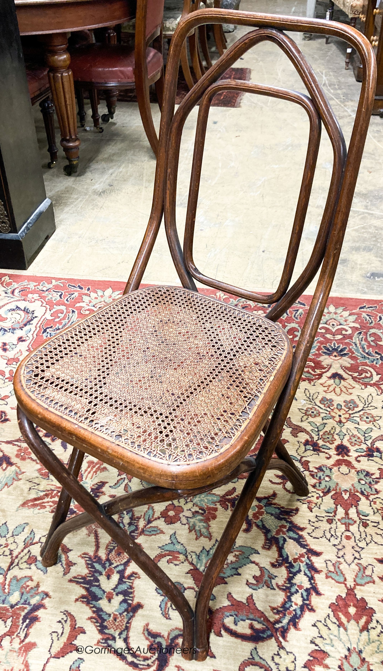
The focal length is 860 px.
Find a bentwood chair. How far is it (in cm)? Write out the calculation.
Location: (193, 343)
Edges: (123, 549), (306, 19)
Apparent size = √((306 - 123)² + (549 - 19)²) = 561 px
True size ≈ 87.9 cm
Depth = focal length · true size / apparent size = 860 · 87.9 / 561 = 134.7 cm
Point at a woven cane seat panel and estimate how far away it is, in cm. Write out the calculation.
Location: (160, 373)
Edges: (21, 379), (279, 365)
Apparent size = √((279 - 21)² + (379 - 365)²) = 258 px
True size ≈ 40.1 cm
Depth = focal length · true size / apparent size = 860 · 40.1 / 258 = 133.7 cm
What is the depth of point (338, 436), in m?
1.793
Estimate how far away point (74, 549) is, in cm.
155.0
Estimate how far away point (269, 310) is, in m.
1.519
